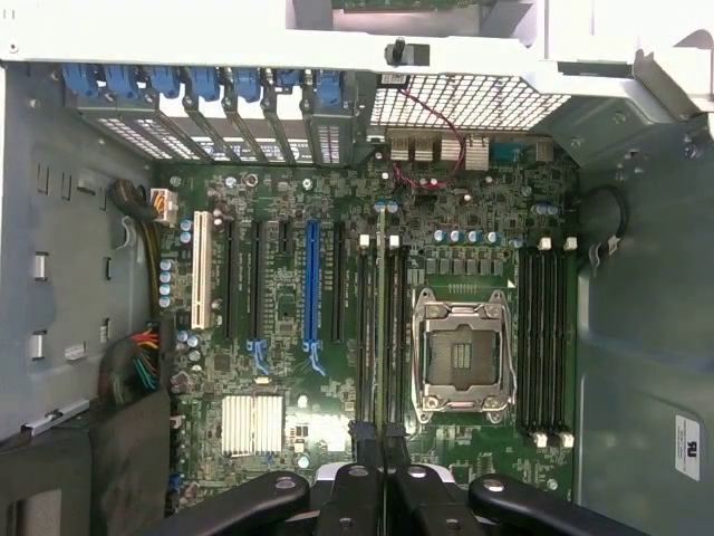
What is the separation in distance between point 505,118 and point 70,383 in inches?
12.01

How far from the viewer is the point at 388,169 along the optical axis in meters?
0.340

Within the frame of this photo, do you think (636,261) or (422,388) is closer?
(636,261)

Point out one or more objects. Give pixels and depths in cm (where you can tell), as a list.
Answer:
- motherboard [469,201]: 34.1 cm
- ram [380,324]

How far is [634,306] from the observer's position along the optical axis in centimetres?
28.1

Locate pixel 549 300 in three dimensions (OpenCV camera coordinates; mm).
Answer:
(151, 22, 341)

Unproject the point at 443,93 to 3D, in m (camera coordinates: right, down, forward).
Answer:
(0.050, -0.102, 0.248)

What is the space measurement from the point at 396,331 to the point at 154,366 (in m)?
0.178

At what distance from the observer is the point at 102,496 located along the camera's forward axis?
0.742 ft

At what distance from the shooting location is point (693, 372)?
22.4cm

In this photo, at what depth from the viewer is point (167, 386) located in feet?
1.052

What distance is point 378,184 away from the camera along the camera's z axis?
1.117ft

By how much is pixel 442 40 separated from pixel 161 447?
0.968ft

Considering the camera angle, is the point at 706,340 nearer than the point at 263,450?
Yes

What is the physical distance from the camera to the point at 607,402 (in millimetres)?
306

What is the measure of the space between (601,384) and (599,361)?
0.017 meters

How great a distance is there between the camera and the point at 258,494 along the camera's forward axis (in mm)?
86

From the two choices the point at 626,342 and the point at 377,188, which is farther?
the point at 377,188
